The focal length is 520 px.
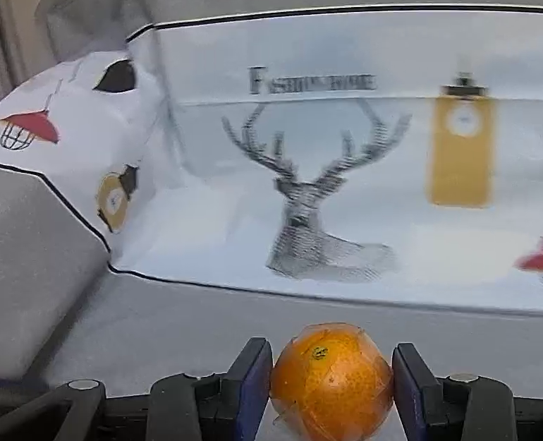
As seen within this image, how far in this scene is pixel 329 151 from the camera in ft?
1.772

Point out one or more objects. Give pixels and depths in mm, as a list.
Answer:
- orange (332, 387): 126 mm

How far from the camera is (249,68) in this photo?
54.4 cm

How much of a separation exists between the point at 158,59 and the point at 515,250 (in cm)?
43.1

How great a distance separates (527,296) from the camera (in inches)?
16.02

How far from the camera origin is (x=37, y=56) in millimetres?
788

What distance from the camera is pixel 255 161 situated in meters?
0.575

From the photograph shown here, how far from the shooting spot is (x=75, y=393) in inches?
3.55

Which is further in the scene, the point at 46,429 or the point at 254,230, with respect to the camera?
the point at 254,230

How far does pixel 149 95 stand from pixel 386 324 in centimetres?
36.6

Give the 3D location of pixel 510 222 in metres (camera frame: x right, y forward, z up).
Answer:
(0.222, 0.463, -0.002)

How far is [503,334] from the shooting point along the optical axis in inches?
14.95

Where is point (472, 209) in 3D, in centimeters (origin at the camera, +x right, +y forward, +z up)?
(18.8, 47.7, 1.1)

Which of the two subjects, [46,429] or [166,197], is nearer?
[46,429]

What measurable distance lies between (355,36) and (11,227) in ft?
1.195

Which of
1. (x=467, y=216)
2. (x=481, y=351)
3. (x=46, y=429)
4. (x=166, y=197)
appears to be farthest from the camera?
(x=166, y=197)

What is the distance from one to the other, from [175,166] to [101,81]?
5.41 inches

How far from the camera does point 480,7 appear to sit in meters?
0.448
